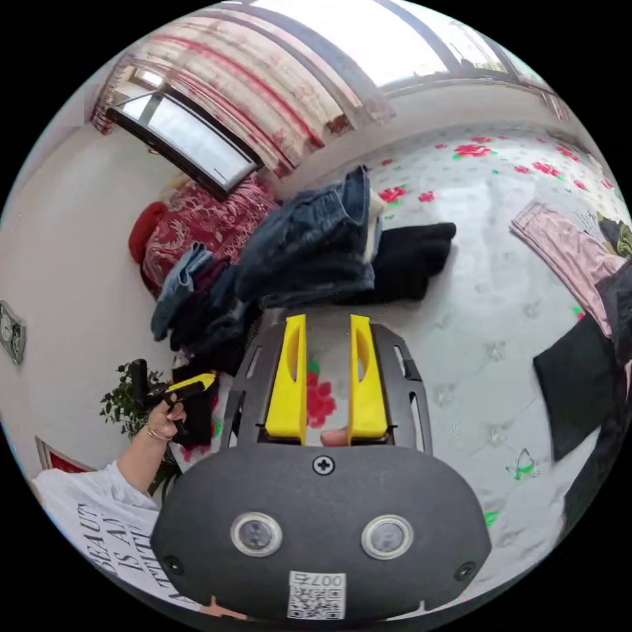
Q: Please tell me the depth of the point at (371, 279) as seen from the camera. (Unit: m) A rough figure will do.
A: roughly 0.33 m
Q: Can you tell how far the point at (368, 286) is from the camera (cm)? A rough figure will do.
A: roughly 33 cm
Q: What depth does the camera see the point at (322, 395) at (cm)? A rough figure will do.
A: roughly 37 cm
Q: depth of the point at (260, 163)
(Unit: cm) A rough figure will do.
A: roughly 104 cm
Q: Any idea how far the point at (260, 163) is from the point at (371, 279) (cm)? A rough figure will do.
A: roughly 142 cm
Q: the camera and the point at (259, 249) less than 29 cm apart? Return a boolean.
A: false
